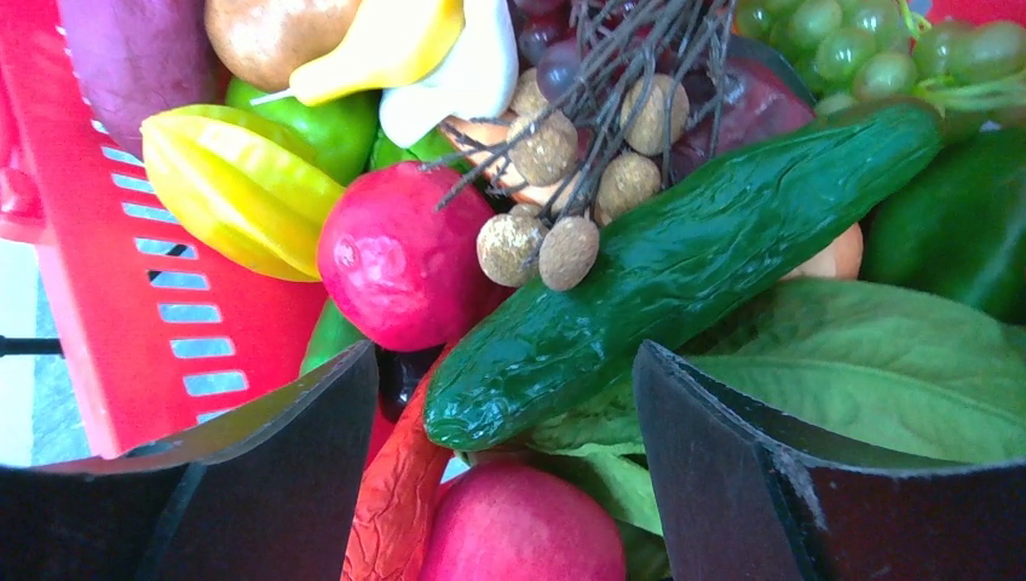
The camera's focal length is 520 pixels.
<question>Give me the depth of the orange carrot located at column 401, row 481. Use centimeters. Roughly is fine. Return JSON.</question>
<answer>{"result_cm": 17}</answer>
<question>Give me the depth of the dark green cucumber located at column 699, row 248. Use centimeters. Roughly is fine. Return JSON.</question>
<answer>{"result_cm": 14}</answer>
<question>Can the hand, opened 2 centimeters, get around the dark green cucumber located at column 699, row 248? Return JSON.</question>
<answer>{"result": false}</answer>
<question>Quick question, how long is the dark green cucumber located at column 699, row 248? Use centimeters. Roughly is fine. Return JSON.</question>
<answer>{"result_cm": 16}</answer>
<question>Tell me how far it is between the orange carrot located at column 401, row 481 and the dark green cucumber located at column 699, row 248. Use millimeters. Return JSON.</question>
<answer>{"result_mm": 118}</answer>
